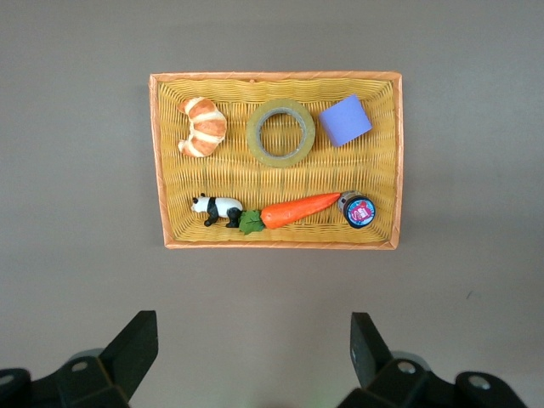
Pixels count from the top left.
Prompt: Report the point-to-point distance between the surface at 492,48 and the surface at 416,17.
Response: About 140mm.

Prompt: From where this photo was taken, how far away is the surface at 358,123?
Response: About 509mm.

Prompt: what is distance of the surface at 399,316 to the camera
Response: About 637mm.

Prompt: From this vantage point, how far off is the surface at 416,17?
Response: About 547mm.

Prompt: Give me the range from the camera to the surface at 130,180.
Response: About 605mm.

